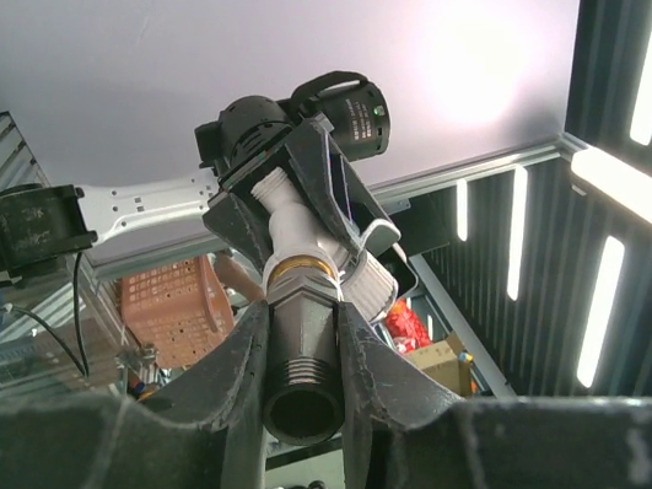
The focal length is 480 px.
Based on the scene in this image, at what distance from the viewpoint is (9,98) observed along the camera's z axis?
68.3 cm

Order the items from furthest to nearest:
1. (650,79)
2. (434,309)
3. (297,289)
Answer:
(434,309) → (650,79) → (297,289)

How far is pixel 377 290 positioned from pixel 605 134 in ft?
8.796

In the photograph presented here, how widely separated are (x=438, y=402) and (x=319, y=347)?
0.052m

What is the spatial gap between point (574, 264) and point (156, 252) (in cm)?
298.7

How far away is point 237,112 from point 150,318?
0.674m

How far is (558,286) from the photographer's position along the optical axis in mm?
3370

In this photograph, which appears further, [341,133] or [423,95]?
[423,95]

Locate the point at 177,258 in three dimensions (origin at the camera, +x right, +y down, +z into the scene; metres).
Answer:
(-0.275, 0.026, 0.877)

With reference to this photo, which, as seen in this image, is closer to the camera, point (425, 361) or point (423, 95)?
point (423, 95)

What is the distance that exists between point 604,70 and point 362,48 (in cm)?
211.8

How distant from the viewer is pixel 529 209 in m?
3.443

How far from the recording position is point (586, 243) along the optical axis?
297.1 centimetres

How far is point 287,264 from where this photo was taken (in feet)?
0.533

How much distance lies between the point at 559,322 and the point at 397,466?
3843mm

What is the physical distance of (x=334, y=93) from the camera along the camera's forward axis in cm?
34.0

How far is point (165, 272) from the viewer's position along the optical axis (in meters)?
0.929

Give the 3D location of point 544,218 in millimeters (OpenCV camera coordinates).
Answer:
(1497, -180, 3313)

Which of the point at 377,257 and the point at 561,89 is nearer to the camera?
the point at 377,257

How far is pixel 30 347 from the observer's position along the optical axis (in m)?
0.780

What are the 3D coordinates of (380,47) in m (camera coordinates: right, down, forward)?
(0.084, -0.309, 0.755)

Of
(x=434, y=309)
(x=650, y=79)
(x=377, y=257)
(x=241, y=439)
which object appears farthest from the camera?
(x=434, y=309)

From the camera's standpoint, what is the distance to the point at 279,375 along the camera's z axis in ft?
0.369
